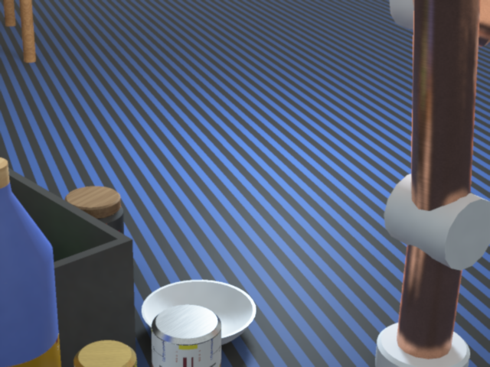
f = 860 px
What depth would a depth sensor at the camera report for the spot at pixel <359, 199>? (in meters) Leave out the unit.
1.38
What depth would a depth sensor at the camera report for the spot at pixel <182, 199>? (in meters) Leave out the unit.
1.36
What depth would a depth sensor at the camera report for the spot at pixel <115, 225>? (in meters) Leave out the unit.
0.99
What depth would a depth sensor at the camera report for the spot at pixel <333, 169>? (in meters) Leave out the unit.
1.49
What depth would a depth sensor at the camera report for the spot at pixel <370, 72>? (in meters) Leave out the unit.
2.05
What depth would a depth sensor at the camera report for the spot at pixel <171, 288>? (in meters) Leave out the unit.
1.05
